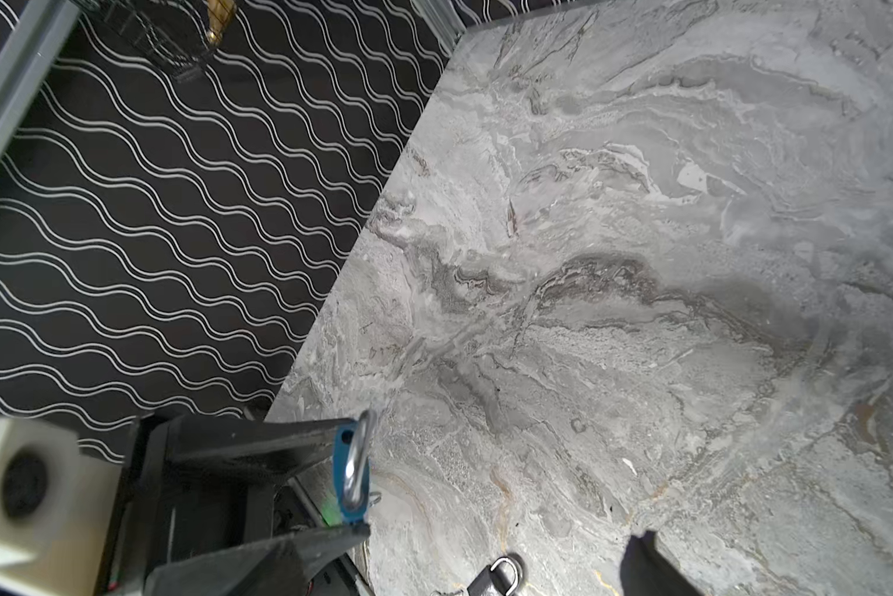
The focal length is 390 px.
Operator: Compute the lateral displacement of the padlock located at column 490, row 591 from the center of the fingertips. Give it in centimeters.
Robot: right: 2.7 cm
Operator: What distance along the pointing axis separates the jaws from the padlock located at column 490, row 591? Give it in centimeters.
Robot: about 14.3 cm
